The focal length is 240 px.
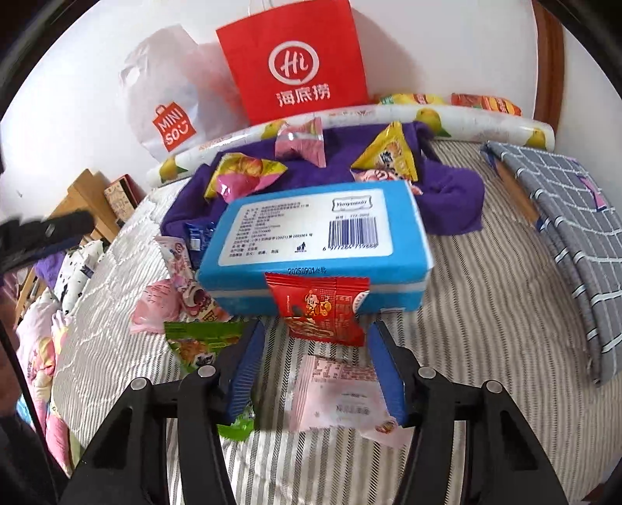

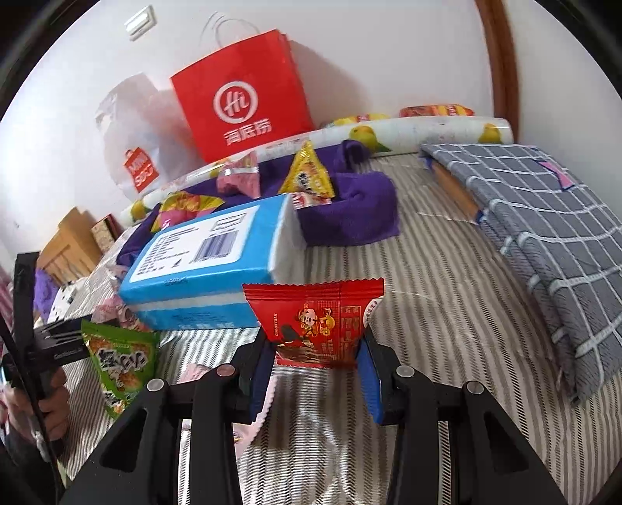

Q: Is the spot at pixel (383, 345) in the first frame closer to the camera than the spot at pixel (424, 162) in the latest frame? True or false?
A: true
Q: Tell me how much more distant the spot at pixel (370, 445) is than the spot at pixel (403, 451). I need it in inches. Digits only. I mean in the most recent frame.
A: 1.9
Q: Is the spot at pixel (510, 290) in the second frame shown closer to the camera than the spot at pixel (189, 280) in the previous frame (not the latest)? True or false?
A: true
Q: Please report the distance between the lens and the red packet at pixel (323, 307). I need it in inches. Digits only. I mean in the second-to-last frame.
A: 5.0
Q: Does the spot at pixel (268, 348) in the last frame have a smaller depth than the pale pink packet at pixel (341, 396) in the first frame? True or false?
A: true
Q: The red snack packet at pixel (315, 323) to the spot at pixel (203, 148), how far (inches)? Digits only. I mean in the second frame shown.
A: 18.5
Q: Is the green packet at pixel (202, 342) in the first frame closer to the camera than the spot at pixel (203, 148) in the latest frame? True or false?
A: true
